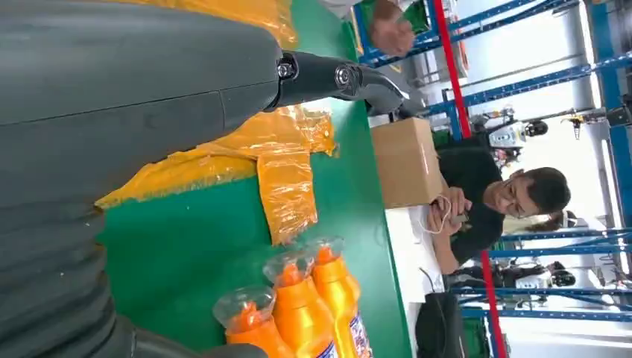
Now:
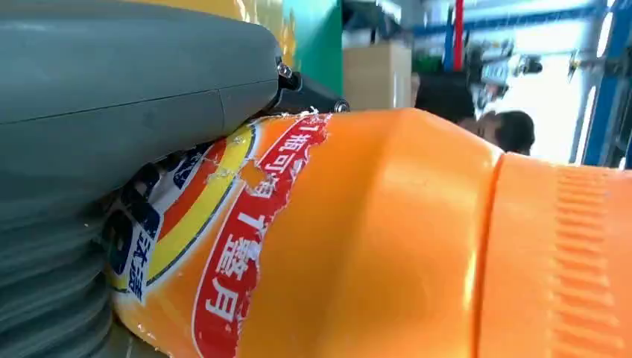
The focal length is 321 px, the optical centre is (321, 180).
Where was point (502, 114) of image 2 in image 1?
[531, 172]
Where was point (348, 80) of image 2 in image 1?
[379, 156]
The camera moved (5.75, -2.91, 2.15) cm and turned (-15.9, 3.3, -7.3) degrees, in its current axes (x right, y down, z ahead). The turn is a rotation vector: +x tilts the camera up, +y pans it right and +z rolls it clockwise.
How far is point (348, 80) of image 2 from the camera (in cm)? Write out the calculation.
In image 1: (379, 156)
Lens distortion: small
Corrected for the turn = (379, 156) rotated by (15.9, -3.3, 7.3) degrees = (371, 70)
Disparity in x = 371 - 348 = 23 px
Pixels from centre = 371 - 321 = 50 px
Depth = (focal length * move right - pixels from centre * move ahead) / disparity = (321 * 5.75 - 50 * 2.15) / 23 = (1845.75 - 107.5) / 23 = 1738.25 / 23 = 75.6 cm
